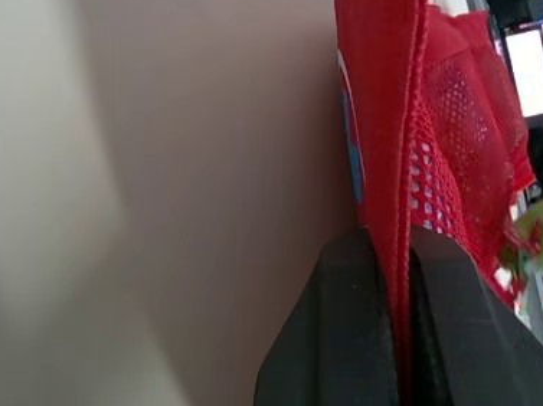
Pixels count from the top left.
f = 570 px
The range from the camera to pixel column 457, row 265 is 70 millimetres.
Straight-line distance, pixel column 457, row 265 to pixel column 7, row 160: 62 millimetres.
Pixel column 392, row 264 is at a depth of 71 millimetres.
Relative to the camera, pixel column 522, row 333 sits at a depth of 62 millimetres.
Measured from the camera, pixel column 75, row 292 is 84 millimetres away.
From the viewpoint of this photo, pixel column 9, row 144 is 81 millimetres away.
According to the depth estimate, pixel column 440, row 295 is 66 millimetres from the camera.
